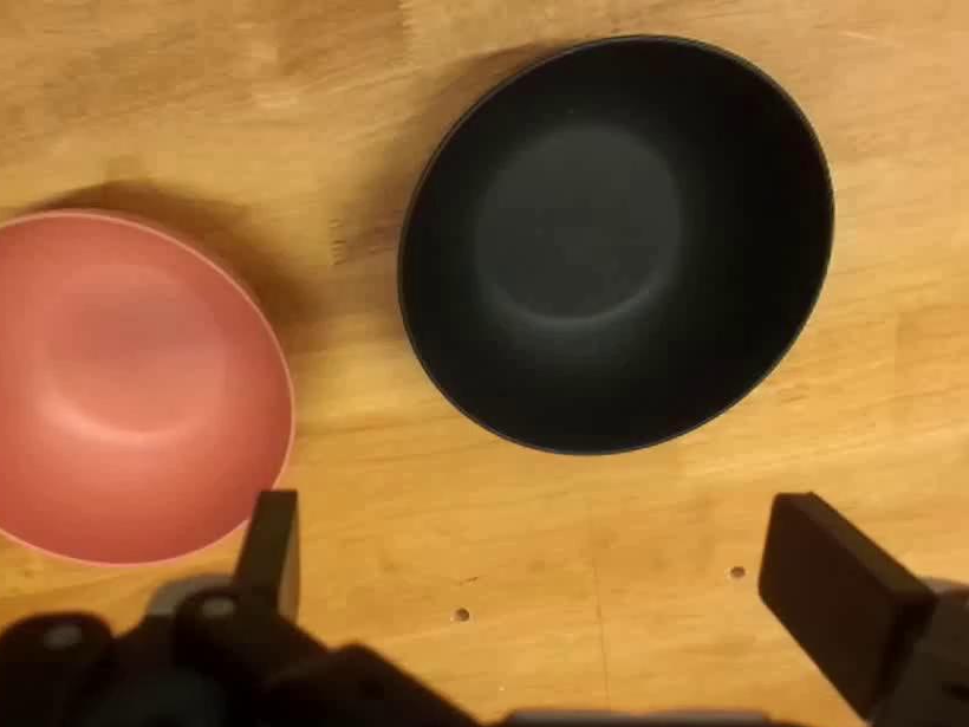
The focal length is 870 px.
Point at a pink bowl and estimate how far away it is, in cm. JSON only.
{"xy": [95, 380], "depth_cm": 43.8}
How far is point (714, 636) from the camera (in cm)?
51.9
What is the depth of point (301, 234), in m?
0.40
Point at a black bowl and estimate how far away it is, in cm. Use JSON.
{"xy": [619, 226], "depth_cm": 39.7}
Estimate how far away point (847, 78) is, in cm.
37.4
